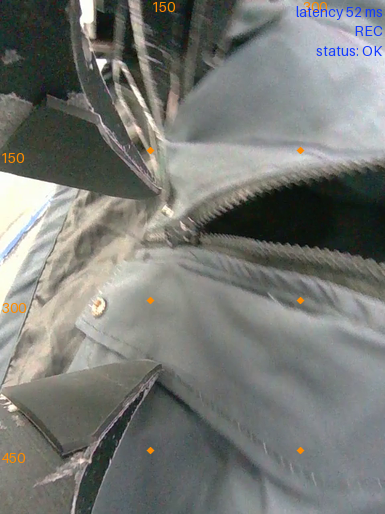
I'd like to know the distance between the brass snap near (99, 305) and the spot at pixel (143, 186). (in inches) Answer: About 3 inches.
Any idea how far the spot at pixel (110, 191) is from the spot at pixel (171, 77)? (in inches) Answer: I'd say 3 inches.
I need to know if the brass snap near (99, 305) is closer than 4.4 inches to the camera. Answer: no
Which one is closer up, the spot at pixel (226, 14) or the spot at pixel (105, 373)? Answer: The spot at pixel (105, 373) is nearer the lens.
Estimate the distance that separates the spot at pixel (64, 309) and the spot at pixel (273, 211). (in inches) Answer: It's about 5 inches.
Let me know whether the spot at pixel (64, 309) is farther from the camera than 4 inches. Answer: yes
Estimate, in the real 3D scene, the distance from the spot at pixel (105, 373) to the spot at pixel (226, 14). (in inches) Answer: Just about 6 inches.
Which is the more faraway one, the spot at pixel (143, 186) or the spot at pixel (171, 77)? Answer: The farther one is the spot at pixel (171, 77).
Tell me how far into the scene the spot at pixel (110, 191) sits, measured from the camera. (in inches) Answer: That's 5 inches.
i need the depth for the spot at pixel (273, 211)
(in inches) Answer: I'd say 8 inches.
